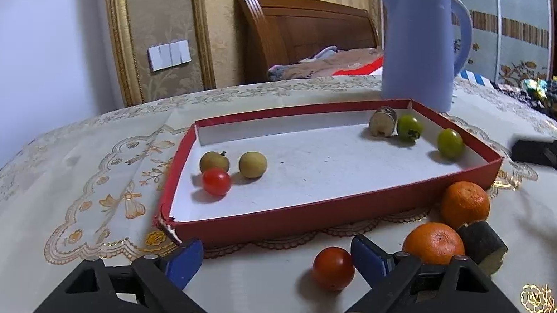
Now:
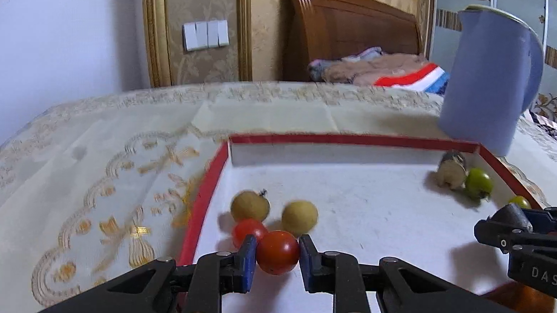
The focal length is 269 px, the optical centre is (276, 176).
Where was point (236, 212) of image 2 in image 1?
[203, 167]
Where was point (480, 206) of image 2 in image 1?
[413, 145]
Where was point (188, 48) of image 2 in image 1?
[155, 69]
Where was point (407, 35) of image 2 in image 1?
[362, 30]
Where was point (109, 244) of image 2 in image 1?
[108, 211]
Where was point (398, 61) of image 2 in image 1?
[354, 56]
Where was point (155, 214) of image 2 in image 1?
[143, 184]
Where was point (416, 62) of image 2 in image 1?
[372, 54]
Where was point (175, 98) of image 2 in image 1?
[149, 110]
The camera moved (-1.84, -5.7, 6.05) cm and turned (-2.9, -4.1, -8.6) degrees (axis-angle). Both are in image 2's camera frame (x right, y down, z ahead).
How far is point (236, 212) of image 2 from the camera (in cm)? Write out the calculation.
Match in image 1: (203, 167)
Lens distortion: small
Corrected for the turn = (203, 167) rotated by (2.9, 4.1, 8.6) degrees = (226, 144)
Disparity in y = 144 − 212 = -68 px
Pixels from centre = 144 − 176 = -32 px
Depth = (focal length × move down − pixels from centre × move ahead) ÷ disparity = (269 × (-5.7) − (-32) × 6.05) ÷ (-68) = (-1533.3 − (-193.6)) ÷ (-68) = -1339.7 ÷ (-68) = 19.7 cm
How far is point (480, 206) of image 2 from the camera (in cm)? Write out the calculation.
Match in image 1: (413, 145)
Lens distortion: too large to triangulate
Depth ≈ 22.1 cm
